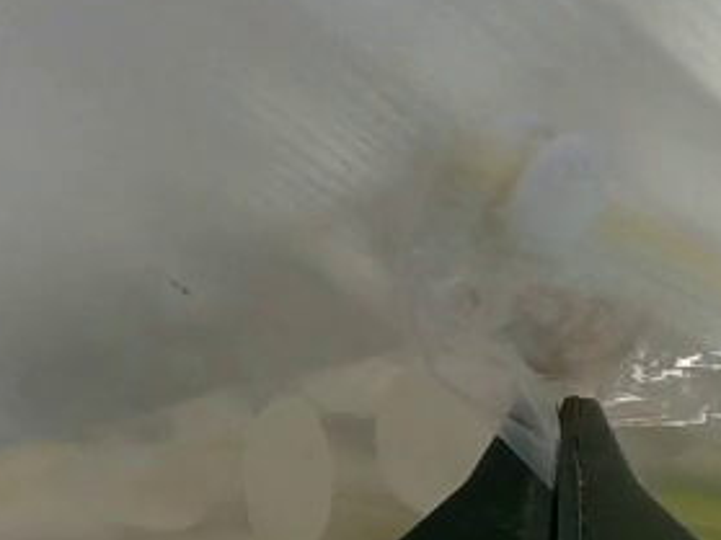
The estimated depth of the surface at (x=236, y=350) from the camera is 26cm.
The estimated depth of the surface at (x=223, y=29) from the camera is 22cm.
The estimated depth of the surface at (x=151, y=440) from the camera is 28cm.
